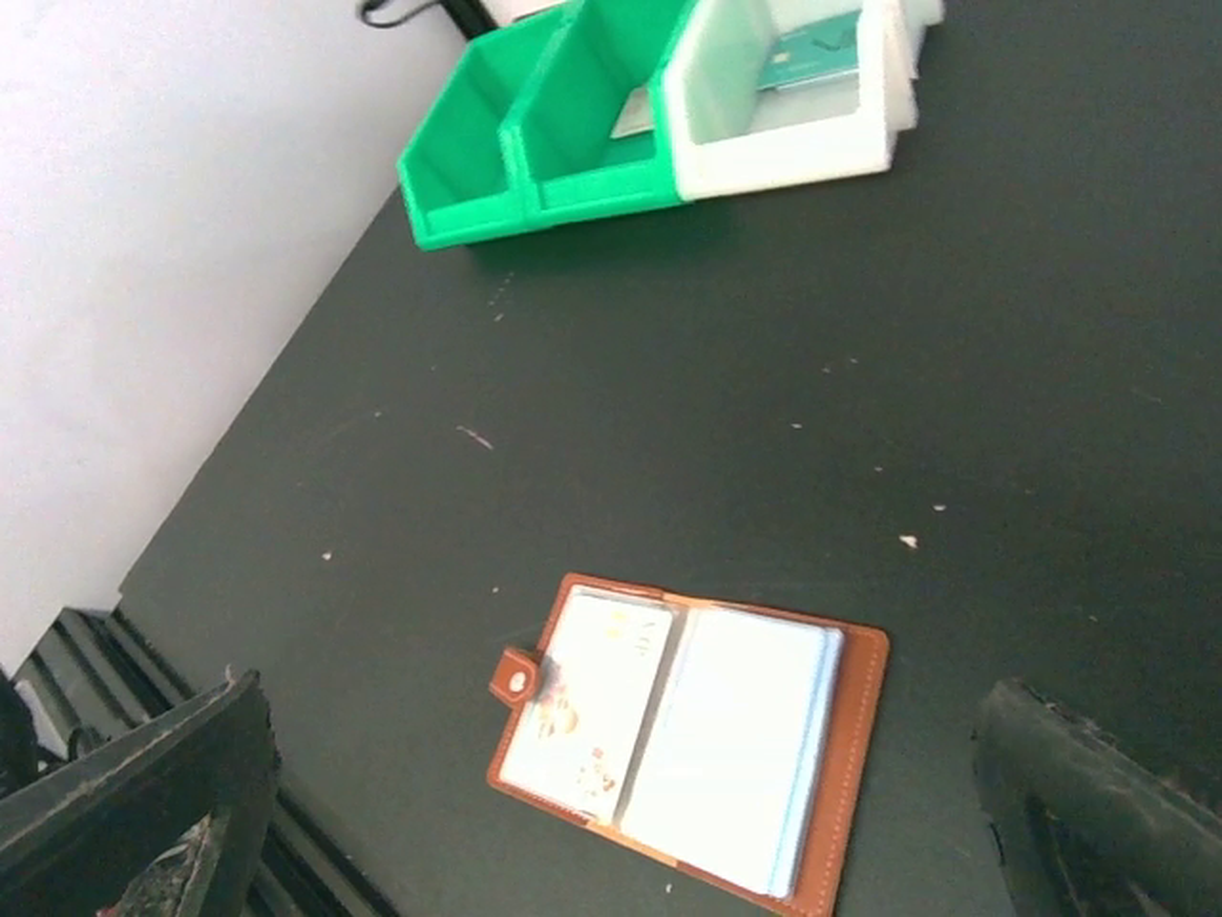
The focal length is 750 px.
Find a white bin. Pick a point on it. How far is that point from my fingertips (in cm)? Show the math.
Where the fingertips would meet: at (625, 721), depth ≈ 9.6 cm
White bin: at (795, 151), depth ≈ 39.3 cm
Ahead = object depth − fingertip depth = 39.3 − 9.6 = 29.7 cm
Right of the fingertips ≈ 9.9 cm
Down from the fingertips ≈ -19.6 cm
Distance = √(ahead² + right² + down²) = √(29.7² + 9.9² + (-19.6)²) = 36.9 cm
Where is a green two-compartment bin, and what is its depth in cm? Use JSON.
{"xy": [516, 153], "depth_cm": 49.3}
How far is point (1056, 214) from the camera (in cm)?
33.5
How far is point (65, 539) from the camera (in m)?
0.65
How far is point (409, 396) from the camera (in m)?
0.54
